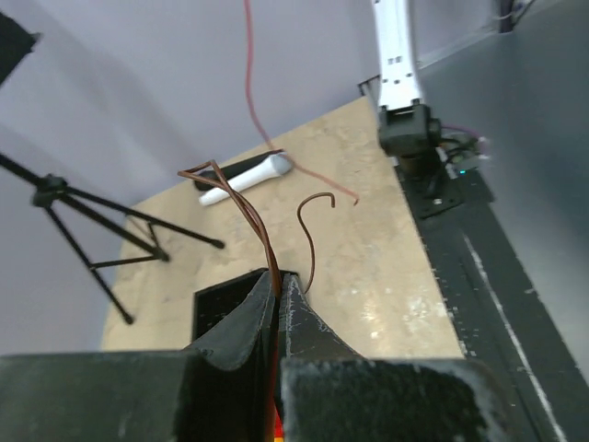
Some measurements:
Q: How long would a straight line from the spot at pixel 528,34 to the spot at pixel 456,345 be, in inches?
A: Straight line: 23.7 inches.
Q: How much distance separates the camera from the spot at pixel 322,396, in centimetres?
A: Somewhere near 3.1 centimetres.
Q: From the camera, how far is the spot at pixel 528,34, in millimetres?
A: Its depth is about 673 millimetres.
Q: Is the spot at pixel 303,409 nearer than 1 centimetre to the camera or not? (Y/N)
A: N.
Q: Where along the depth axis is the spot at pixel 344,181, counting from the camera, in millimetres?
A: About 701 millimetres from the camera.
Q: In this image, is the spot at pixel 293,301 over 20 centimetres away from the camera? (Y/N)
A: N.
